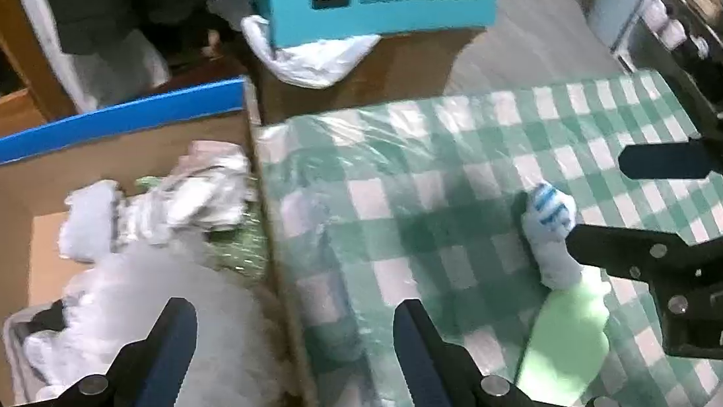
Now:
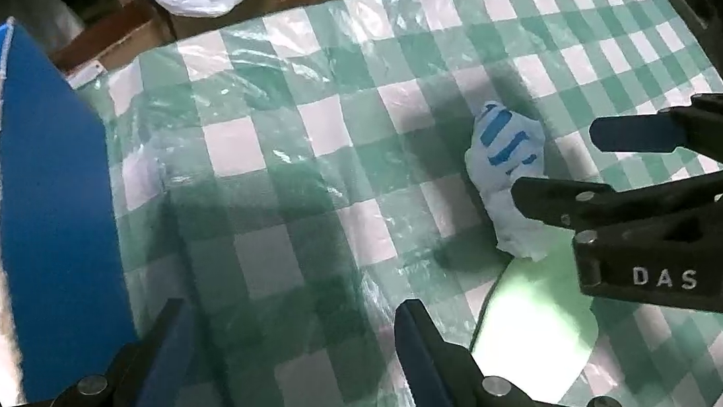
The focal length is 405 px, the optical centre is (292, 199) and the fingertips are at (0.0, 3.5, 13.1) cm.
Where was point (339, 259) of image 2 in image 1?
[441, 285]
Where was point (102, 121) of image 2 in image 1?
[261, 164]
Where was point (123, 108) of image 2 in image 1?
[280, 158]
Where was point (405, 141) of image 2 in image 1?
[482, 205]
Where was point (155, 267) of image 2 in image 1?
[313, 281]
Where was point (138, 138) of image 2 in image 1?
[297, 183]
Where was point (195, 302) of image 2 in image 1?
[346, 310]
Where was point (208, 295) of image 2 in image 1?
[356, 303]
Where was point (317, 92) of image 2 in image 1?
[425, 166]
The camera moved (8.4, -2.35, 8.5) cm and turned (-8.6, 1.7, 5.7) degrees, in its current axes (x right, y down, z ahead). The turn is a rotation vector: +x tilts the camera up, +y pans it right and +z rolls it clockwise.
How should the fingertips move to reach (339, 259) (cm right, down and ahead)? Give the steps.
Match in image 1: (441, 285)
Lens distortion: too large to triangulate
Depth by eye ≈ 21.6 cm
Right of the camera = (x - centre x) · depth / focal length = (339 - 292) · 21.6 / 405 = 2.5 cm
Down from the camera = (y - centre y) · depth / focal length = (259 - 199) · 21.6 / 405 = 3.2 cm
From the fingertips = (right, down, depth) - fingertips = (2.5, 3.2, 21.6) - (0.0, 3.5, 13.1) = (2.5, -0.3, 8.5) cm
Between the fingers? no
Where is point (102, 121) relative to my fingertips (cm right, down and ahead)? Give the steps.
Match in image 1: (261, 164)
Lens distortion: too large to triangulate
Depth by eye ≈ 24.1 cm
Right of the camera ≈ -12.4 cm
Down from the camera ≈ -5.1 cm
From the fingertips = (right, down, depth) - fingertips = (-12.4, -5.1, 24.1) - (0.0, 3.5, 13.1) = (-12.4, -8.6, 11.0) cm
Between the fingers? no
